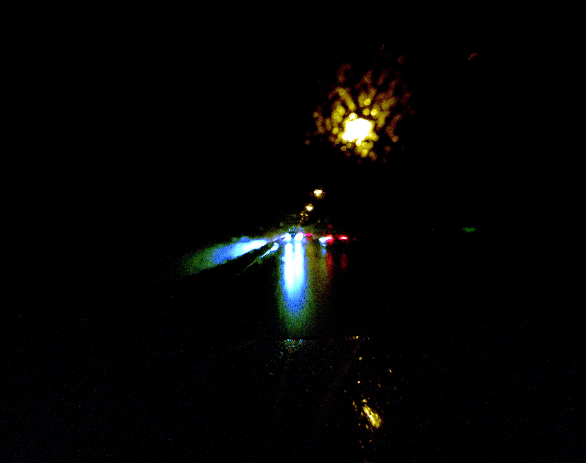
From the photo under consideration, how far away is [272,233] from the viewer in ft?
105

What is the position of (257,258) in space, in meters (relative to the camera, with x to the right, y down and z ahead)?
(-2.21, 1.47, 12.30)

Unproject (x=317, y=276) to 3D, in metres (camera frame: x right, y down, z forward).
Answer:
(0.87, 1.57, 7.58)

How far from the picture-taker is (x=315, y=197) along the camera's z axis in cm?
2091

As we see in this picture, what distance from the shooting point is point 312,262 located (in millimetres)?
11002

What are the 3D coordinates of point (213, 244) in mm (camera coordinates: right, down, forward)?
(-3436, 454, 8802)

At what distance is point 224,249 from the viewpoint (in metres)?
10.1

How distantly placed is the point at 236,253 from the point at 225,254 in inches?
72.9

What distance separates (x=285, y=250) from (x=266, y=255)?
12.9 ft

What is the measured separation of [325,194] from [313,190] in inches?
108

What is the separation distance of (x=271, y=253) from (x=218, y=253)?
6.96m

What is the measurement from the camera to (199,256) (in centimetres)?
738

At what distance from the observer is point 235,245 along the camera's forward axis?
37.7 ft

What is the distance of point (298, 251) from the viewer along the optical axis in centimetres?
1670

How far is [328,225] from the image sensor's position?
43396mm

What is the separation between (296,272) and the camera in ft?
27.9

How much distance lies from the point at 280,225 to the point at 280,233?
6.93ft
